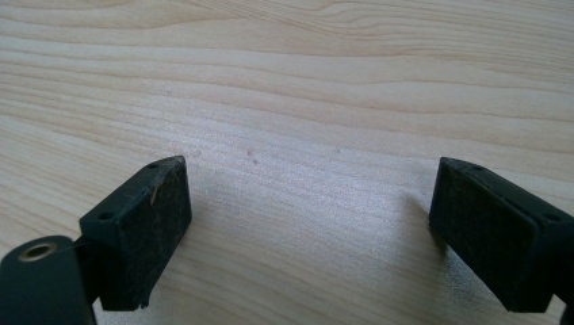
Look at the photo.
Input: From where the camera sits, does point (98, 197) lie nearer than point (215, 57)? Reply YES or NO.
Output: YES
Input: From where the camera sits, does point (229, 176) lie nearer than point (161, 263)? Reply YES or NO.
Output: NO
Input: How far is point (547, 155) from me, looking through this camera? Reply in plain English.
Output: The depth at point (547, 155) is 117 mm.
Input: Could you estimate how far point (305, 145) is from the camera? Reply in plain English.
Output: The distance between the lens and point (305, 145) is 116 mm.
